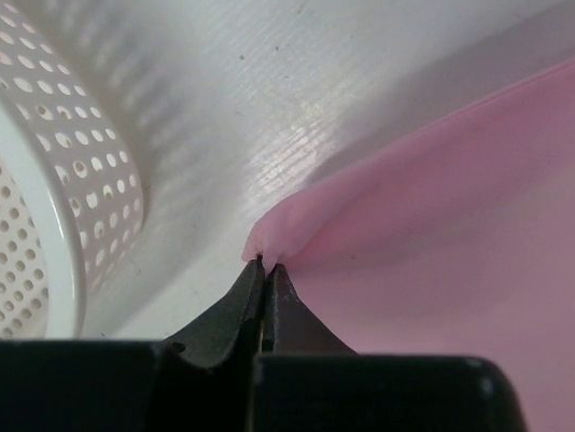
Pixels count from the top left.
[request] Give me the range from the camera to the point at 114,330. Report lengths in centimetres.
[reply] 24.4 cm.
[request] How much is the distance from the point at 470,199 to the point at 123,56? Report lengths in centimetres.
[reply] 16.5 cm.
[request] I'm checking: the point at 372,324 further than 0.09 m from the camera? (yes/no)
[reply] Yes.
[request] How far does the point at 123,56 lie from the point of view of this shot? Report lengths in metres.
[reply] 0.193 m.
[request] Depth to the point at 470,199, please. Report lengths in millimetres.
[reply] 171 mm.
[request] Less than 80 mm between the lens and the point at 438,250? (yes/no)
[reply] No.
